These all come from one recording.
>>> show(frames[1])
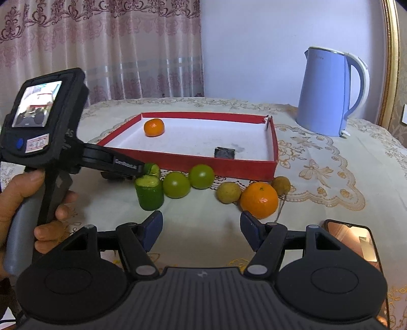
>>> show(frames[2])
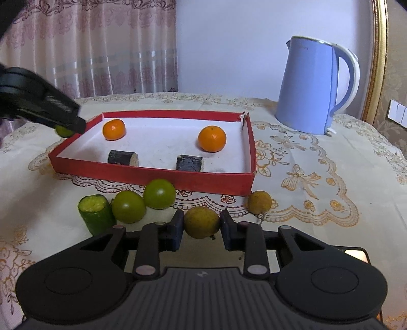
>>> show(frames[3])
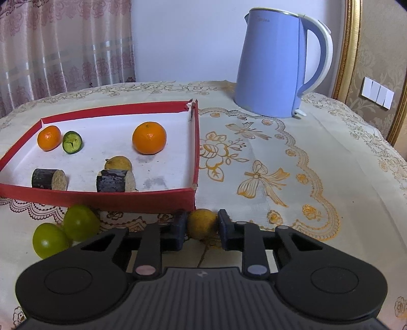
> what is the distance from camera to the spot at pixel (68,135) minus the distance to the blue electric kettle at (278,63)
About -3.1 inches.
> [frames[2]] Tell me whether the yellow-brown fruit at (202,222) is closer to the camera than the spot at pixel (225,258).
Yep.
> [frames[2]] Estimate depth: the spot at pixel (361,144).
About 14.5 inches.
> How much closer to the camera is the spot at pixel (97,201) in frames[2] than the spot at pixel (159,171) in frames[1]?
4.1 inches.
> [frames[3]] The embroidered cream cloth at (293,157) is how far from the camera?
About 10.0 inches.
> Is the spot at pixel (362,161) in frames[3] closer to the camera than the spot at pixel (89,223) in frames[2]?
Nope.
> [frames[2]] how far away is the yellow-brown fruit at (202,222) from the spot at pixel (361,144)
About 19.5 inches.
